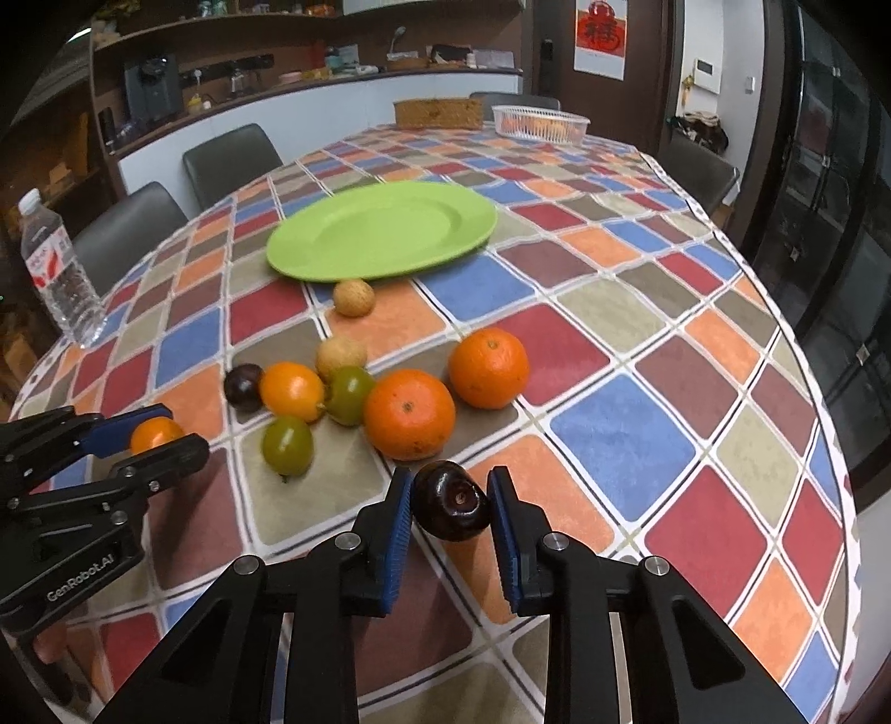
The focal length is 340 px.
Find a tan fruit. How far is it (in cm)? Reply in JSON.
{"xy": [354, 297], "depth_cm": 21.3}
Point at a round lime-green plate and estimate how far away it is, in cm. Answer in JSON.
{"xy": [382, 230], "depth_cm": 30.7}
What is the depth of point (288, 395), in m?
0.155
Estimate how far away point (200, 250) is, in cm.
34.3
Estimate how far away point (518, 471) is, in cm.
15.5
